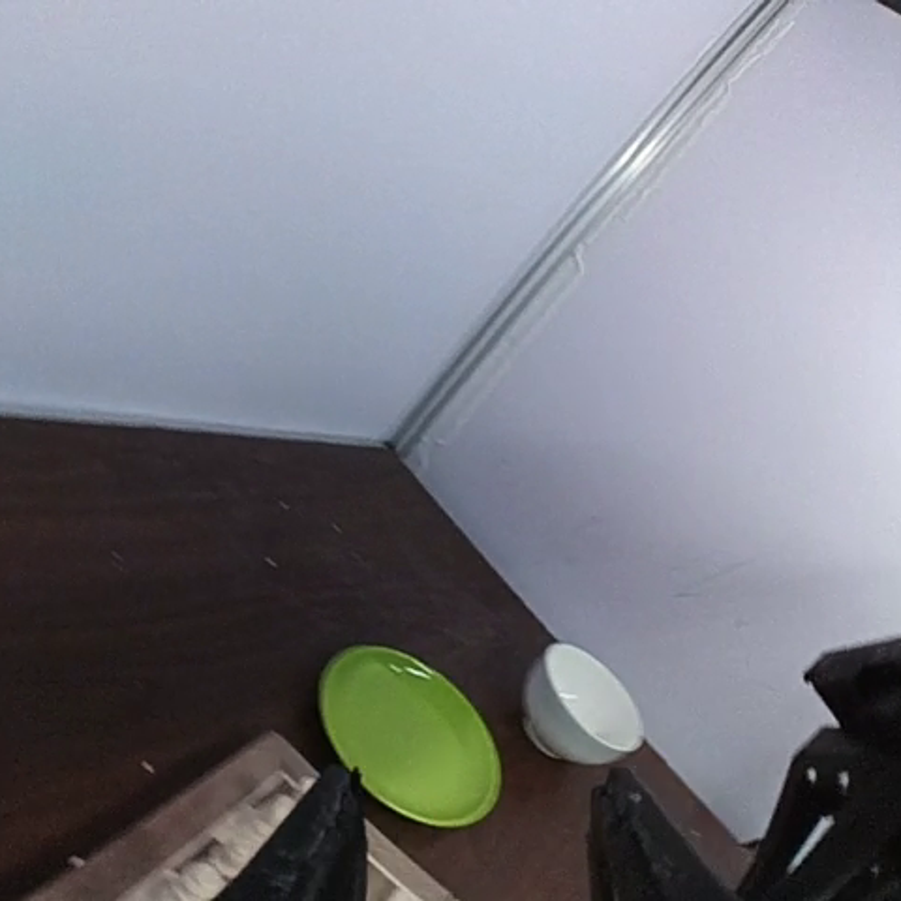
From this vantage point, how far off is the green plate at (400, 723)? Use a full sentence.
The range from the camera to the green plate at (400, 723) is 43.4cm.

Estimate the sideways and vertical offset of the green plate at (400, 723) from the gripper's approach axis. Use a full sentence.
In the gripper's frame, pointing the fingers straight at the green plate at (400, 723) calls for a shift of 5.7cm to the left and 26.1cm down.

